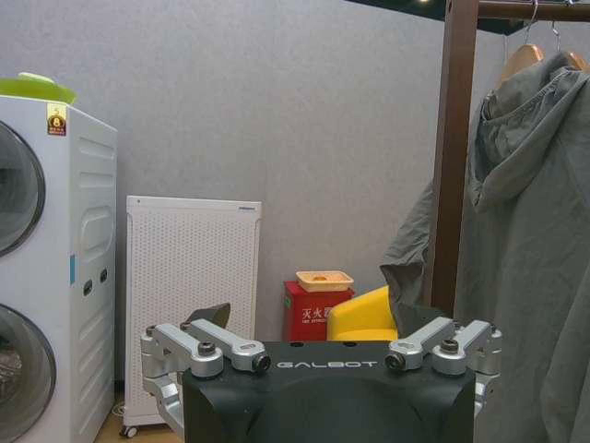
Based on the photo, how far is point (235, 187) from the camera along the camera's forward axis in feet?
4.849

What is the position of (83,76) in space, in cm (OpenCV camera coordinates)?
(-76.8, -55.5, 120.9)

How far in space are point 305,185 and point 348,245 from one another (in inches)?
15.99

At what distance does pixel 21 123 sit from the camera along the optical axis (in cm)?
87.5

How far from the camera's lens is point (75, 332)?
3.388 feet

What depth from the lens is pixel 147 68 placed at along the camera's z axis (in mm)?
1265

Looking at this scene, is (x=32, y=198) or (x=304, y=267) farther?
(x=304, y=267)

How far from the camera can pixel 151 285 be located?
1.177 meters

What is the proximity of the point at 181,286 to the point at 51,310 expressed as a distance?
0.395 metres

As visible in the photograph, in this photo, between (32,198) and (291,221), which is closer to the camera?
(32,198)

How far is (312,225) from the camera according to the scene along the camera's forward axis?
1.623 metres

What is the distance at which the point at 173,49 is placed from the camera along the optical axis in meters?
1.275

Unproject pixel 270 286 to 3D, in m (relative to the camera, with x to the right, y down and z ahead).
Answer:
(-0.070, 0.285, 1.446)

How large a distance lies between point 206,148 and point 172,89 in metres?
0.262

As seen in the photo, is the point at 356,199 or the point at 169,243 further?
the point at 356,199

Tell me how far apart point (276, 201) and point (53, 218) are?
34.77 inches

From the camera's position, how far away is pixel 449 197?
1.448 feet

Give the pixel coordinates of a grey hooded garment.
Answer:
(536, 230)
